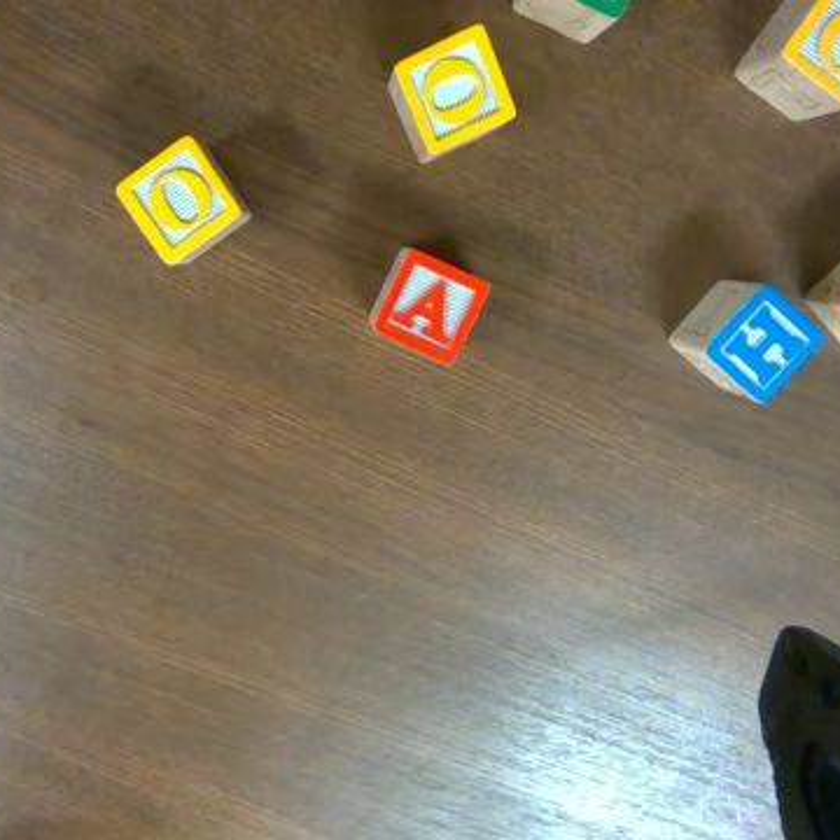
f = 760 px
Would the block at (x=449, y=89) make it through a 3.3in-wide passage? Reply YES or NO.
YES

